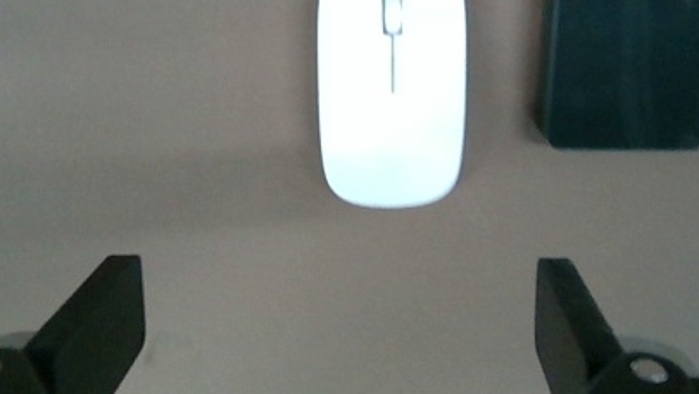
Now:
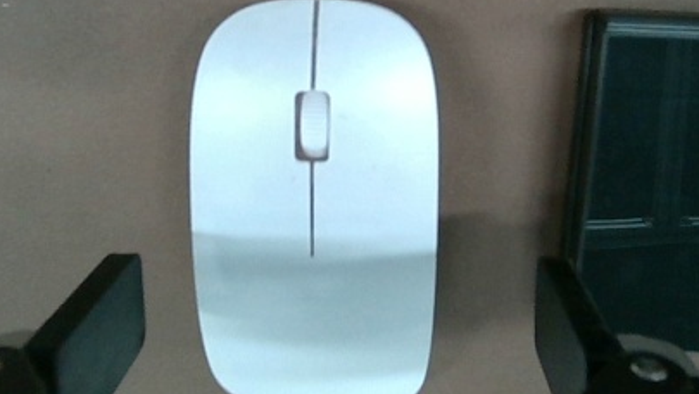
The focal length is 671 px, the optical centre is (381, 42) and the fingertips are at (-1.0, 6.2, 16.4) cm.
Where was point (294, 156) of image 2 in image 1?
[382, 33]
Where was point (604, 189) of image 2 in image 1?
[562, 50]
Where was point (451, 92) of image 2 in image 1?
out of view
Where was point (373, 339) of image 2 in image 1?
[428, 147]
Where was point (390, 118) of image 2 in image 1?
[438, 9]
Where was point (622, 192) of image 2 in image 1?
[572, 52]
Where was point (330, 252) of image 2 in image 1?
[404, 90]
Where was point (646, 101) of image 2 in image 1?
out of view
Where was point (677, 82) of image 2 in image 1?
out of view
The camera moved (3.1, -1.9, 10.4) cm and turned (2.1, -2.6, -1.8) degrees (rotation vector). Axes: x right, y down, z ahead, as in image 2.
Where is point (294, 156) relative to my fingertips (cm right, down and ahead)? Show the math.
In image 1: (382, 33)
Lens distortion: small
With the camera's turn undone = (382, 33) rotated by (-2.1, 2.6, 1.8) degrees = (412, 58)
Shift in x = 412 - 294 = 118 px
Pixels from centre = 412 - 381 = 31 px
Depth = (focal length × move right - pixels from centre × move ahead) / shift = (671 × 3.1 - 31 × 10.4) / 118 = (2080.1 - 322.4) / 118 = 1757.7 / 118 = 14.9 cm
Right of the camera = (x - centre x) × depth / focal length = (294 - 381) × 14.9 / 671 = -1.9 cm
Down from the camera = (y - centre y) × depth / focal length = (156 - 42) × 14.9 / 671 = 2.5 cm
Offset = (right, down, depth) - fingertips = (-1.9, 2.5, 14.9) - (-1.0, 6.2, 16.4) = (-0.9, -3.7, -1.5) cm
If I closed now, would that point be between the fingertips? no
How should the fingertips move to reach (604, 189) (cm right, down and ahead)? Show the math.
In image 1: (562, 50)
Lens distortion: small
With the camera's turn undone = (562, 50) rotated by (-2.1, 2.6, 1.8) degrees = (595, 81)
Shift in y = 81 - 189 = -108 px
Pixels from centre = 81 - 42 = 39 px
Depth = (focal length × move down - pixels from centre × move ahead) / shift = (671 × (-1.9) - 39 × 10.4) / (-108) = (-1274.9 - 405.6) / (-108) = -1680.5 / (-108) = 15.6 cm
Right of the camera = (x - centre x) × depth / focal length = (604 - 381) × 15.6 / 671 = 5.2 cm
Down from the camera = (y - centre y) × depth / focal length = (189 - 42) × 15.6 / 671 = 3.4 cm
Offset = (right, down, depth) - fingertips = (5.2, 3.4, 15.6) - (-1.0, 6.2, 16.4) = (6.2, -2.8, -0.8) cm
If I closed now, would that point be between the fingertips? no
